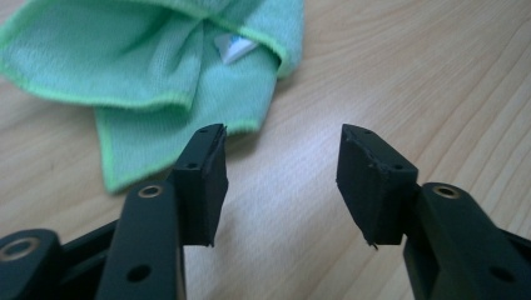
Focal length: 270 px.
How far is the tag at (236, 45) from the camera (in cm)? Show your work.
Actual span ≈ 1.5 cm
Endpoints: (230, 34), (241, 55)
Span in pixels = √((241 - 230)² + (55 - 34)²) = 24 px
Distance = focal length × actual span / span in pixels = 270 × 1.5 / 24 = 16.9 cm
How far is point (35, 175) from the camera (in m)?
0.138
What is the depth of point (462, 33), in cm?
21.7
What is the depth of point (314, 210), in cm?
13.7
